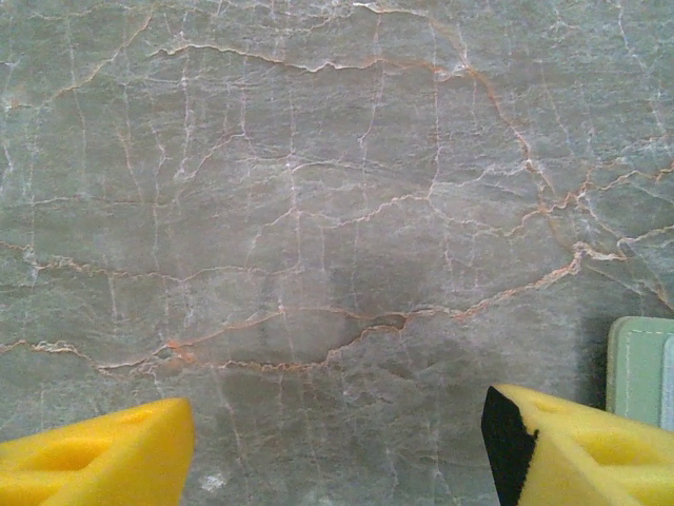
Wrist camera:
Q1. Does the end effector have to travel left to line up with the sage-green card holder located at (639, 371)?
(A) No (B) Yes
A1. A

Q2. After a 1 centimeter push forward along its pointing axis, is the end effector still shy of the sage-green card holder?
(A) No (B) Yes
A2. B

